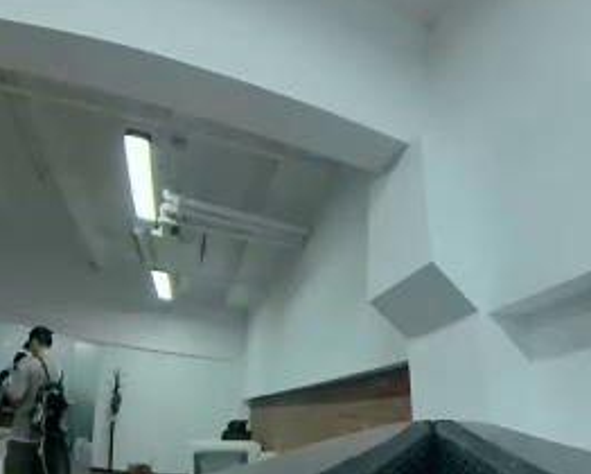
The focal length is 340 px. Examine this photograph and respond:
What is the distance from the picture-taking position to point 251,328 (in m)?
6.58

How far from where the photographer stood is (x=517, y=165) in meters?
0.88

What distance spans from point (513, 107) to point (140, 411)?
23.605 ft

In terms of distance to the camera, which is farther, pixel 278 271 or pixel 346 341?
pixel 278 271

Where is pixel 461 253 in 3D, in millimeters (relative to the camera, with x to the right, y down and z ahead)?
(498, 50, 957)

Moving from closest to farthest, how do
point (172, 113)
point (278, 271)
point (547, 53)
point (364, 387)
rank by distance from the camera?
point (547, 53)
point (364, 387)
point (172, 113)
point (278, 271)

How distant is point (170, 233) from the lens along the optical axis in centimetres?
390.3

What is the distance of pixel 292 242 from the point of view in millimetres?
3656

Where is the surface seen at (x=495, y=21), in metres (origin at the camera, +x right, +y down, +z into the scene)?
(0.777, -0.971, 1.173)

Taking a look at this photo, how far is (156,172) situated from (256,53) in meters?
2.31

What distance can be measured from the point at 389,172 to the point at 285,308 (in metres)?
2.88

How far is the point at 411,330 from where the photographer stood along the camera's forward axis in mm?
1182

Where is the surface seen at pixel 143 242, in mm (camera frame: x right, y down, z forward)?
(-1810, 55, 4248)

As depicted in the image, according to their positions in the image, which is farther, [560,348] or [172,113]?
[172,113]

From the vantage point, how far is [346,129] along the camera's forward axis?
1276 mm

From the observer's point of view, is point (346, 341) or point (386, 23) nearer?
point (386, 23)

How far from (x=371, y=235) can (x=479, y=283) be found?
0.56 metres

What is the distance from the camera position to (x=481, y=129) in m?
1.10

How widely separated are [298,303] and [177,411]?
14.563ft

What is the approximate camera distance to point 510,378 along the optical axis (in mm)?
788

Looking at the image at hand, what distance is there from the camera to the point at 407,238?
1099 millimetres

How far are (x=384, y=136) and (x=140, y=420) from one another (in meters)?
6.79

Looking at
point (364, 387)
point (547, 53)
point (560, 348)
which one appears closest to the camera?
point (560, 348)
